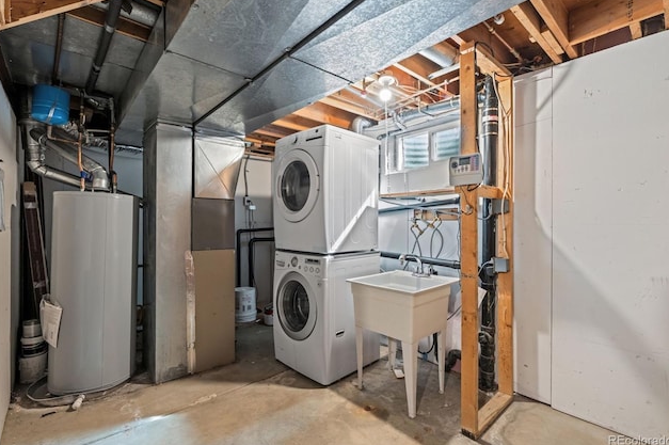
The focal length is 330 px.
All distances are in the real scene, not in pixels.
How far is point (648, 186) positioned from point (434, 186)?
5.35ft

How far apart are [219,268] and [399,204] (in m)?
1.90

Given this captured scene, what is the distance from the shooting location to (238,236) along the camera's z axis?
4753 millimetres

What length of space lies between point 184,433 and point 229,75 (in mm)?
2148

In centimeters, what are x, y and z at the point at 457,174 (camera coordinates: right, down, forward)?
(72, -28, 191)

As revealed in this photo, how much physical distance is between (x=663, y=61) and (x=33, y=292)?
187 inches

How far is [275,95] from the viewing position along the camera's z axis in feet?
7.05

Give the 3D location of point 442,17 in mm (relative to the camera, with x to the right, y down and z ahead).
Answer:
(454, -863, 1367)

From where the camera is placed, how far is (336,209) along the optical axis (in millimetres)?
2609

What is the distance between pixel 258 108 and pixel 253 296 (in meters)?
2.67

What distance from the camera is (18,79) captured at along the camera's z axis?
2365 millimetres

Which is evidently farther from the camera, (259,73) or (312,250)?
(312,250)

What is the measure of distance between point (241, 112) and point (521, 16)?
6.22ft

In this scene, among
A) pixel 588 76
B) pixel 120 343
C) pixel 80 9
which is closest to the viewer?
pixel 80 9

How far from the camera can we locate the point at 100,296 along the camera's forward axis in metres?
2.48

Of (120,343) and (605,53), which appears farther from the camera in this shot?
(120,343)

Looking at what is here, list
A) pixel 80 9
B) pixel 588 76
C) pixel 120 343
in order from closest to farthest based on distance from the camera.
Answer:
pixel 80 9
pixel 588 76
pixel 120 343

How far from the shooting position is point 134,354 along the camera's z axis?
276 centimetres

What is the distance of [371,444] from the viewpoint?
1.87m

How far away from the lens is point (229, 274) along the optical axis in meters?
2.99

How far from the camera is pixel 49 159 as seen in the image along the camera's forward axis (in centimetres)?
317

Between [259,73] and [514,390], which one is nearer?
[259,73]

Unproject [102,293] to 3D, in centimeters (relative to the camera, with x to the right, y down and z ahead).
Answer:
(-176, 54, 249)
